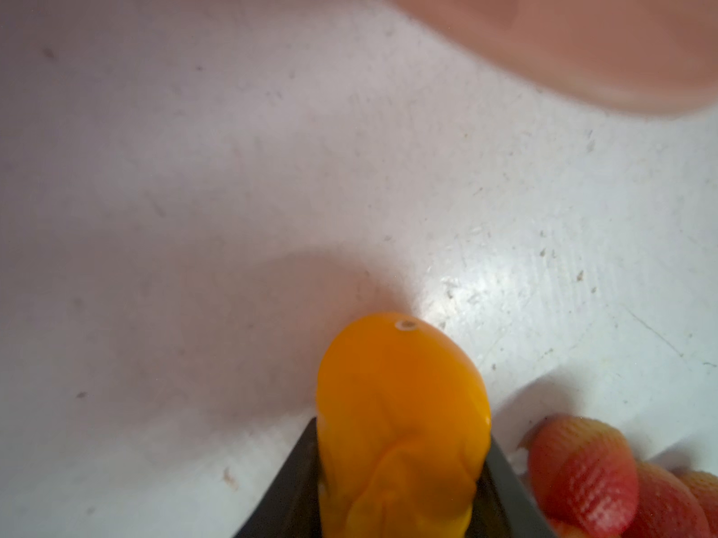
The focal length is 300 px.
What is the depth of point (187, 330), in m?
0.092
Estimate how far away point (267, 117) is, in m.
0.082
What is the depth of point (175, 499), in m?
0.106
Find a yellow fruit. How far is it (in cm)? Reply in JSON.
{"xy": [401, 393], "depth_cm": 6.9}
